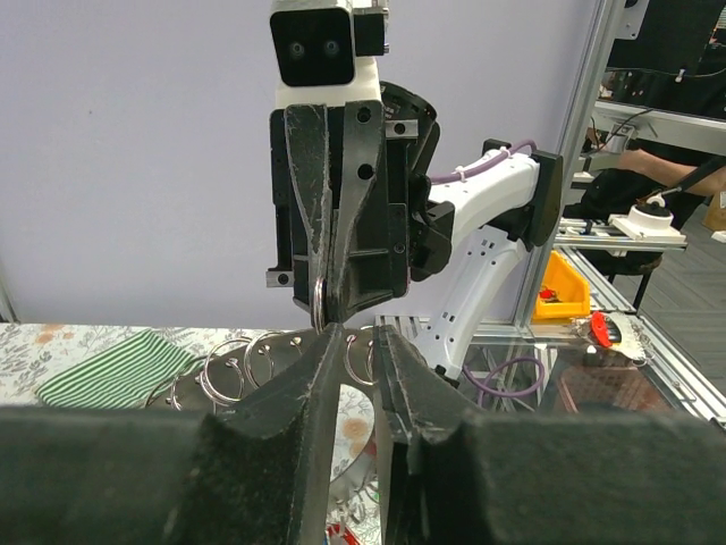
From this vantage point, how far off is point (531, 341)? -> From the lens, point (531, 341) is about 88 centimeters away.
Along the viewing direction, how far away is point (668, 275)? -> The camera sees point (668, 275) at a depth of 310 centimeters.
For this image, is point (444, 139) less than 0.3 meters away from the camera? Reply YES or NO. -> NO
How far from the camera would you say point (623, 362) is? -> Point (623, 362) appears at a camera distance of 84 centimeters.
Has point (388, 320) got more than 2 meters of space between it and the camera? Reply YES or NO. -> NO
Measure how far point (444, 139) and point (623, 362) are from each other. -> As the crow flies, point (444, 139) to point (623, 362) is 54 centimeters.
